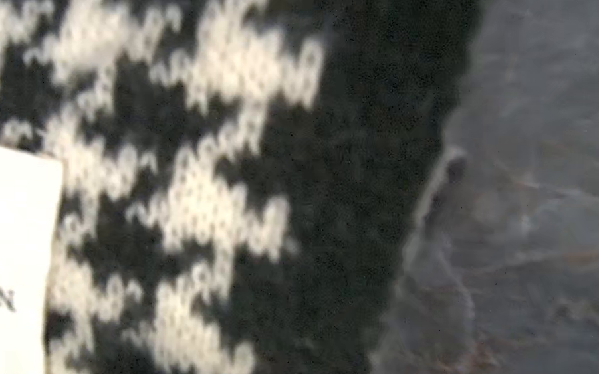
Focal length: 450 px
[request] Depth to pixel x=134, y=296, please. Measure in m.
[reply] 0.076 m.
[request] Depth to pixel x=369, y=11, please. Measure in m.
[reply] 0.074 m.
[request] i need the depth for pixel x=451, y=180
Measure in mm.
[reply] 95 mm.
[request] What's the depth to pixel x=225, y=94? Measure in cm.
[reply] 7.2 cm.
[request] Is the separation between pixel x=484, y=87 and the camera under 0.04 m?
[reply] No.
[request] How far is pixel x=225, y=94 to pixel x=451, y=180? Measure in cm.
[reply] 4.8 cm.
